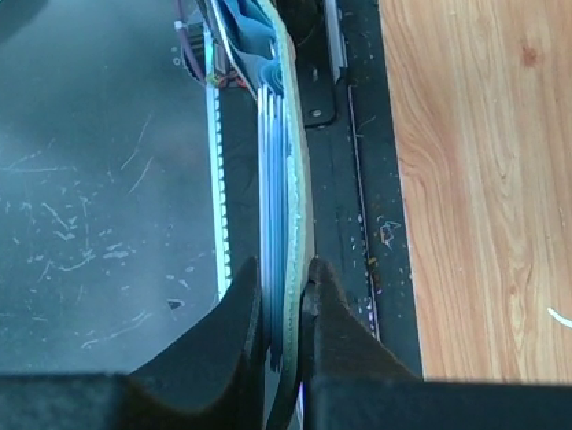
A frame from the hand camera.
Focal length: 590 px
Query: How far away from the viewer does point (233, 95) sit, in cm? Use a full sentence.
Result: The distance between the lens and point (233, 95) is 53.3cm.
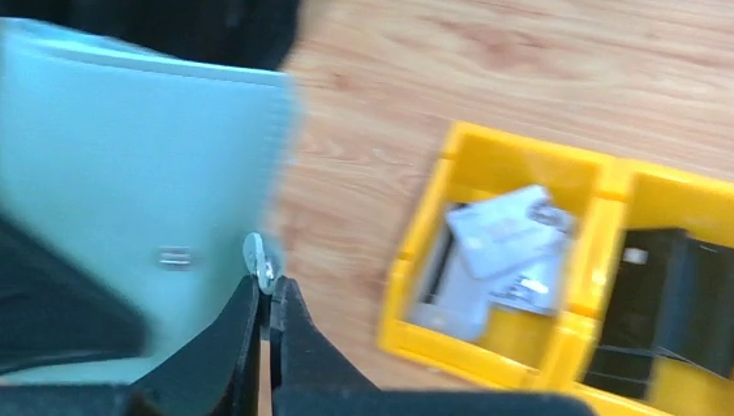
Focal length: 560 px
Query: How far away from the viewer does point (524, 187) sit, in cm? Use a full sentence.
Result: The distance between the lens and point (524, 187) is 48.0cm.
